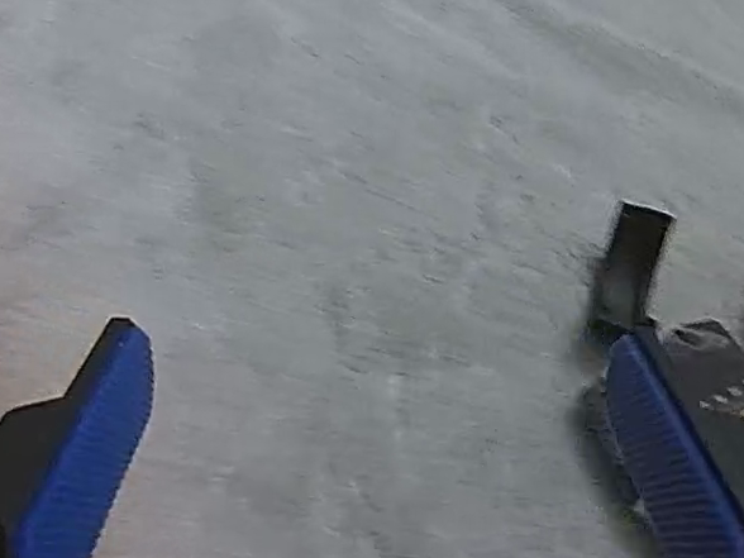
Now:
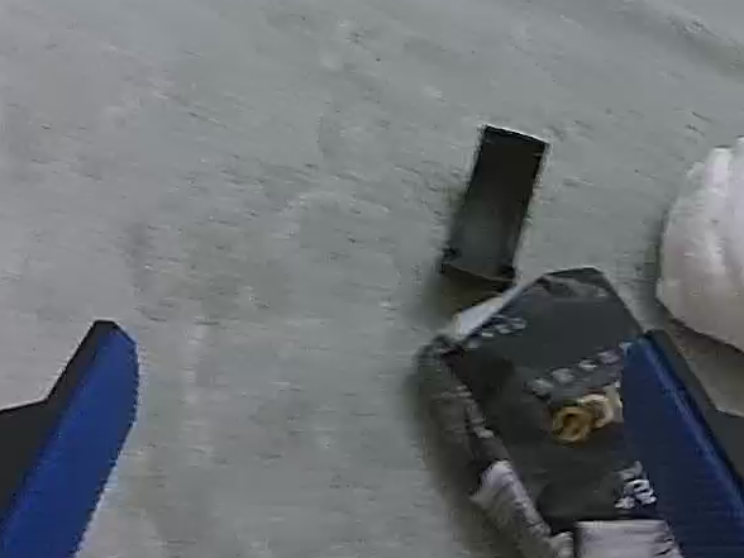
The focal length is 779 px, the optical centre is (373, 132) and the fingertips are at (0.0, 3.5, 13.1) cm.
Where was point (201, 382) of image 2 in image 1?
[403, 423]
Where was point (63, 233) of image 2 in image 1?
[265, 296]
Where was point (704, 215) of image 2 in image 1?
out of view
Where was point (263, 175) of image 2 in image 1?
[436, 244]
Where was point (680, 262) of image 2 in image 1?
out of view
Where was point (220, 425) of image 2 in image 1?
[423, 458]
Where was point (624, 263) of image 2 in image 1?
[732, 316]
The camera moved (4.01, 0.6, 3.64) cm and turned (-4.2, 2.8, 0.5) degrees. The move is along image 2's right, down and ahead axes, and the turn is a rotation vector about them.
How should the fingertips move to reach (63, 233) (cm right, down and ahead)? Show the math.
Match in image 1: (265, 296)
Lens distortion: too large to triangulate
Depth ≈ 19.8 cm
Right of the camera ≈ -8.4 cm
Down from the camera ≈ 2.7 cm
From the fingertips = (right, down, depth) - fingertips = (-8.4, 2.7, 19.8) - (0.0, 3.5, 13.1) = (-8.4, -0.8, 6.7) cm
If I closed now, would that point be between the fingertips? no
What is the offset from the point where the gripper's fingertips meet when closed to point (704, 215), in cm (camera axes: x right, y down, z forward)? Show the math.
Match in image 1: out of view, so can't triangulate
Depth ≈ 20.8 cm
Right of the camera ≈ 9.5 cm
Down from the camera ≈ 2.4 cm
From the fingertips = (right, down, depth) - fingertips = (9.5, 2.4, 20.8) - (0.0, 3.5, 13.1) = (9.5, -1.1, 7.7) cm
If I closed now, would that point be between the fingertips? no
